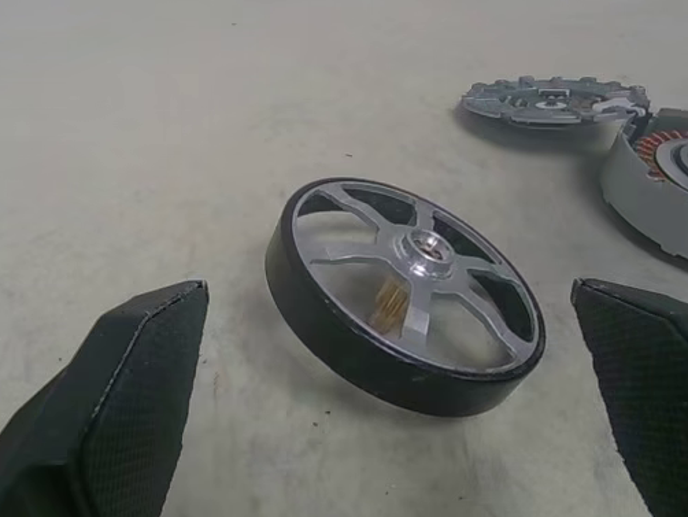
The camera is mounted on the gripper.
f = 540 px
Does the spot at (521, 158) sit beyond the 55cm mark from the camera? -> Nope.
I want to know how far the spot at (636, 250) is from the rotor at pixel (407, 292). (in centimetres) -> About 11.3cm.
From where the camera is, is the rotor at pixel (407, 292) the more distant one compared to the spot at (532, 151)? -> Nope.
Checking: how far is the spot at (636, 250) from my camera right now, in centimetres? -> About 19.6cm.
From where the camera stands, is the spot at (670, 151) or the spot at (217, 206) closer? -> The spot at (217, 206).
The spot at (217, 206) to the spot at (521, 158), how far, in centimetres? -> About 13.1cm.
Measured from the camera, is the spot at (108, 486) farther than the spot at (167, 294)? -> Nope.
